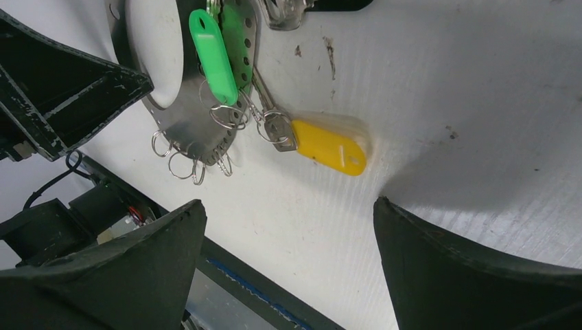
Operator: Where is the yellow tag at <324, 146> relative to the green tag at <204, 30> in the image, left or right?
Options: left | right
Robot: right
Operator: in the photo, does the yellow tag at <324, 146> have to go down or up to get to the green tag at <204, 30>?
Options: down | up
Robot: up
